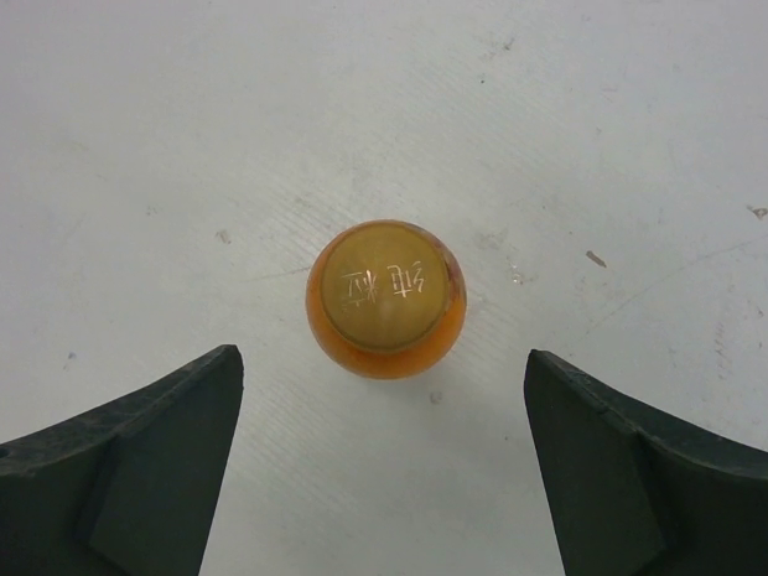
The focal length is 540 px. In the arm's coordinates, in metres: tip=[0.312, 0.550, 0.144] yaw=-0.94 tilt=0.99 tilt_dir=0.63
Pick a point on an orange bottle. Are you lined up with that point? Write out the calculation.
Orange bottle: pixel (387, 285)
Where the gripper would land if lowered straight down: (382, 355)
Offset right in the image ≈ 0.002 m
Offset up in the image ≈ 0.021 m
Image right, in the arm's axes = (cos(yaw), sin(yaw)) = (cos(-0.94), sin(-0.94)) = (0.590, -0.808)
Image up, in the arm's axes = (-sin(yaw), cos(yaw)) = (0.808, 0.590)
Move = offset right × image right + offset up × image up = 0.002 × (0.590, -0.808) + 0.021 × (0.808, 0.590) = (0.018, 0.011) m
Target = tip + move = (0.312, 0.550) + (0.018, 0.011) = (0.330, 0.561) m
Length of the move = √(0.018² + 0.011²) = 0.021 m
Lined up (within 0.02 m)? 0.021 ≥ 0.02, so no
